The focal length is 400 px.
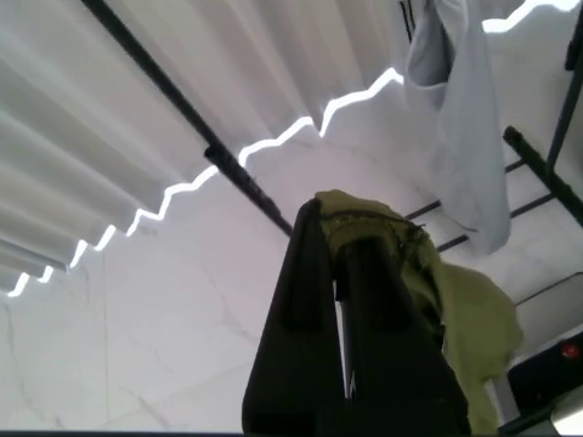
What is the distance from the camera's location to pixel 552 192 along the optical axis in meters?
1.169

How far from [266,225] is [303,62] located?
0.605 meters

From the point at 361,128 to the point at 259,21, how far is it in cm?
55.6

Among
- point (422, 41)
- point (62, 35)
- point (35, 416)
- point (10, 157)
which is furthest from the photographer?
point (35, 416)

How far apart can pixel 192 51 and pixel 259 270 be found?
2.515ft

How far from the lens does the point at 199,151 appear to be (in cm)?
157.1

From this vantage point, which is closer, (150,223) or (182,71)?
(182,71)

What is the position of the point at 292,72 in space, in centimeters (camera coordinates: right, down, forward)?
(0.3, -51.8, 139.8)

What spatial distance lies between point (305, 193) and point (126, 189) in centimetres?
71.2

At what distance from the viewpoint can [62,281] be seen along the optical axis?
5.802 ft

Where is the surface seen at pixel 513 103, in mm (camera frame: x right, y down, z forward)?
(772, -399, 1357)

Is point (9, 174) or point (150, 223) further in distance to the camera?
point (150, 223)

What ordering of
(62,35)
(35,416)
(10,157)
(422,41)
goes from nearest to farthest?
(422,41), (62,35), (10,157), (35,416)

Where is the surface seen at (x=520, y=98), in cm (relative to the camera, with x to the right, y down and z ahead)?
(79.6, -41.6, 135.4)

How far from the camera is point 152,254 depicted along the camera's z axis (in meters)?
1.642

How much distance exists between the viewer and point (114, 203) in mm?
1614

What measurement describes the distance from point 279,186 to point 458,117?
965 mm

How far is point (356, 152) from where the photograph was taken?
59.26 inches

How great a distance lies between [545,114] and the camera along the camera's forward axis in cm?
130.1

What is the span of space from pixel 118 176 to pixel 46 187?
0.806 ft

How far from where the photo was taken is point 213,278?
4.884ft

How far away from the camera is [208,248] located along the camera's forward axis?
1.552 metres

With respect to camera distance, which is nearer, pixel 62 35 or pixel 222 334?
pixel 62 35
